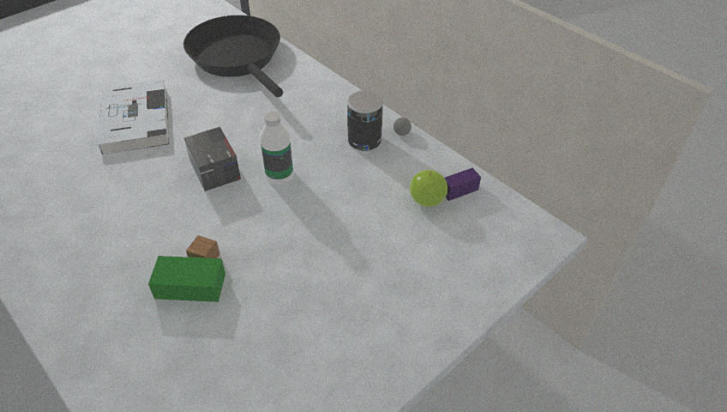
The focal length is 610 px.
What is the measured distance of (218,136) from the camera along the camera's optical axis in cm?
124.0

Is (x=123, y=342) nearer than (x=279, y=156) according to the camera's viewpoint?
Yes

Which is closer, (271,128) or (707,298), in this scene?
(271,128)

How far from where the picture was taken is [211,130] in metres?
1.252

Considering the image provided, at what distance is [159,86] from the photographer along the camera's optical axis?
4.655 ft

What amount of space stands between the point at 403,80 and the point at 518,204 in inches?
28.05

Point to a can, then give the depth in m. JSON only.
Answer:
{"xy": [364, 120], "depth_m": 1.248}

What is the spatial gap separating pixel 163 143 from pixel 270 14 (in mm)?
1009

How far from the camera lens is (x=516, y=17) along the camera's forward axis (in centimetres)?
137.6

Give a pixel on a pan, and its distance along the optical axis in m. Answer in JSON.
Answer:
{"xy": [234, 47], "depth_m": 1.578}

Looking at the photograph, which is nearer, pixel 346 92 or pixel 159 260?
pixel 159 260

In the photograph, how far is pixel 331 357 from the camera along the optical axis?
973mm

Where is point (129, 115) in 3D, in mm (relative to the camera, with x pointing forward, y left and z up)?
(1344, 515, 199)

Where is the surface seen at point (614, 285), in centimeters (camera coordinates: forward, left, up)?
(197.0, -80.8, -25.6)

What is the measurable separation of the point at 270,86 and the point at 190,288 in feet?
1.745

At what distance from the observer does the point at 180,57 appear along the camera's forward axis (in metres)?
1.553

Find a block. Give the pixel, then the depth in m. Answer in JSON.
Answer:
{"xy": [203, 248], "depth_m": 1.074}

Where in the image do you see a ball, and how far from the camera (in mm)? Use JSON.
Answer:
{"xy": [402, 126], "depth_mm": 1320}

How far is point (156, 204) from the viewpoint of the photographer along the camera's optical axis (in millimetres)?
1199

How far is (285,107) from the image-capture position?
4.639 feet

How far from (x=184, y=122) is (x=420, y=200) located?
579 mm
